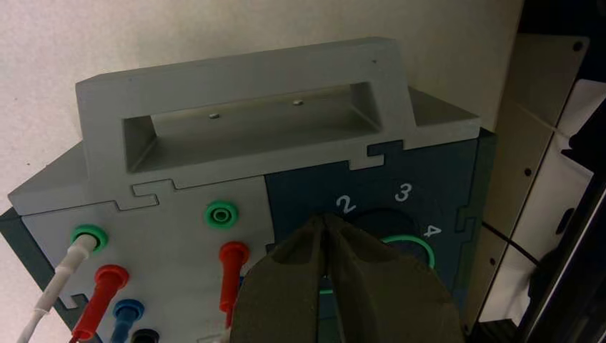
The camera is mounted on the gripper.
I need to know which is nearer the camera, the grey handle seen at <236, 121> or the point at <238, 168>.
Answer:
the point at <238, 168>
Which of the point at <557, 271> or the point at <474, 123> is the shorter distance from the camera?
Answer:
the point at <474, 123>
I need to know: is the knob seen at <424, 247> nearer the camera than the point at <488, 233> is? Yes or no?
Answer:
yes
What's farther from the viewpoint: the point at <544, 56> or the point at <452, 269>?
Answer:
the point at <544, 56>
distance from camera to the point at <41, 61>?
Answer:
17.4cm
How far would I have to move to get from the grey handle seen at <236, 121> to the knob seen at <424, 247> in a straight line?
Answer:
11.4cm
